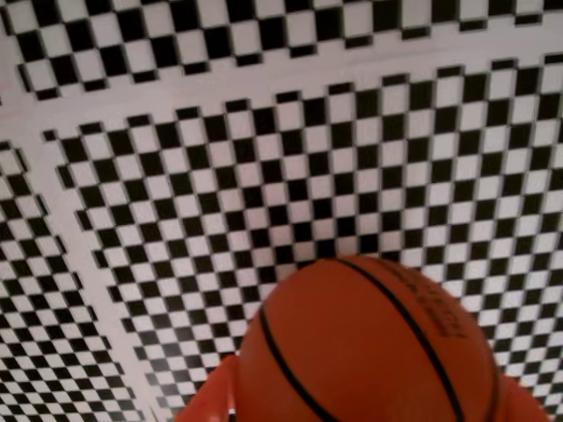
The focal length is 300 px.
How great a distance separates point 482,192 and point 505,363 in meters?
0.067

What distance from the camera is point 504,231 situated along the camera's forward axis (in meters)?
0.087

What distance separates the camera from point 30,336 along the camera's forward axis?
0.353 feet

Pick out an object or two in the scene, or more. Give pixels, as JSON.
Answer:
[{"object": "basketball", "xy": [369, 352]}]

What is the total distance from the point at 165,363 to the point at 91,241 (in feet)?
0.169

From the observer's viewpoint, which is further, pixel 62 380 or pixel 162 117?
pixel 62 380

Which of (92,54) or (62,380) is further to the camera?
(62,380)

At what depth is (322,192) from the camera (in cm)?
8.4

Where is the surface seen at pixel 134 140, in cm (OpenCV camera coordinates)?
(-3.8, -2.0, 8.0)

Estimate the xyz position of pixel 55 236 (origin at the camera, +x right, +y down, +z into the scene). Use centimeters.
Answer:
(-6.7, 0.6, 9.2)

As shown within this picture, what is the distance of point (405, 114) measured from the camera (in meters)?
0.076

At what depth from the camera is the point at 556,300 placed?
9.6 cm

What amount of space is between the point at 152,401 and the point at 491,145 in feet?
0.468

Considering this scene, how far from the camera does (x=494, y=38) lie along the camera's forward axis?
0.069 m

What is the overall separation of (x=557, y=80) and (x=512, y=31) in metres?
0.017

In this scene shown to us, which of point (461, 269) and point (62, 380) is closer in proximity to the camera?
point (461, 269)

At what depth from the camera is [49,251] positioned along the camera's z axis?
0.307 ft

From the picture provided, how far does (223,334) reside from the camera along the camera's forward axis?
0.105 m
